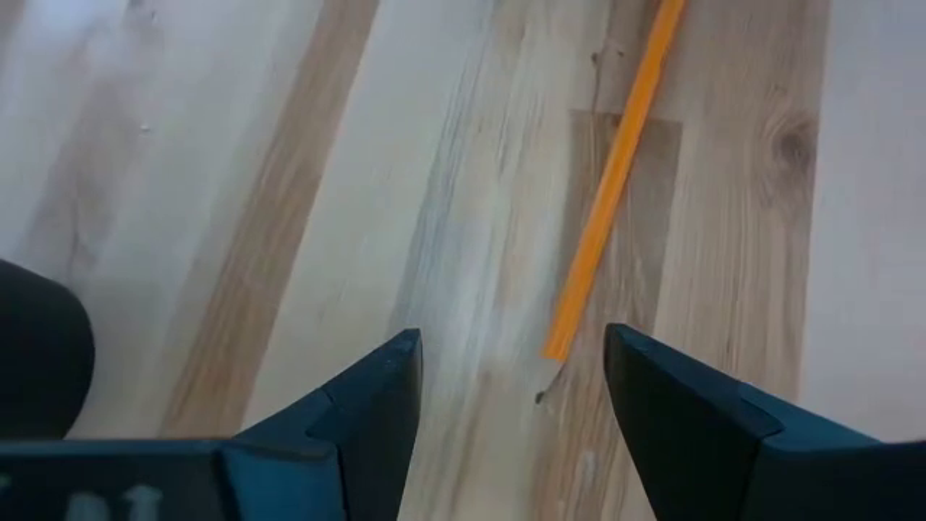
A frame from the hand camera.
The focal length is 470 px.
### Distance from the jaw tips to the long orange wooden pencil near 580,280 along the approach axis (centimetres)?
about 5.2 cm

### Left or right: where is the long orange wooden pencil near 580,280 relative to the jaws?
right

